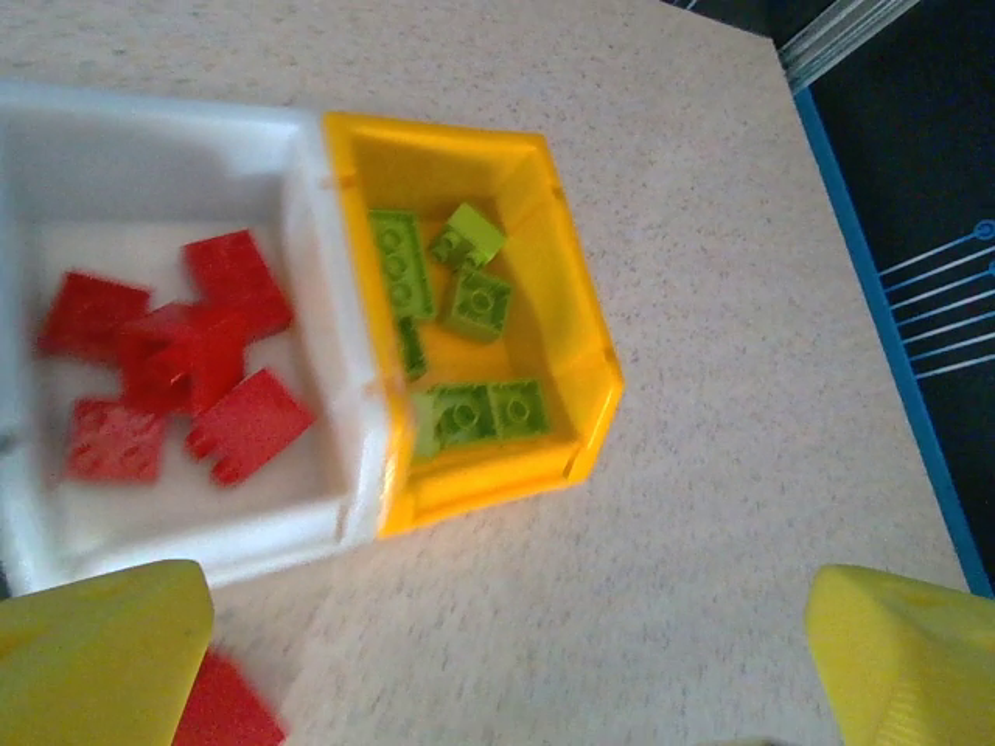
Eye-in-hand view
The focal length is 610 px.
### Tell me: does a rightward step of the gripper take it toward the lime green lego at (x=395, y=226)?
[A] No [B] Yes
[A]

### Is the straight-line separation between the lime green brick at (x=478, y=306) and the gripper's fingertips at most 60 centimetres?
[A] Yes [B] No
[A]

### If the camera-carrying gripper advances 60 centimetres, do the fingertips travel past the point even with the lime green lego at (x=395, y=226)?
[A] Yes [B] No
[A]

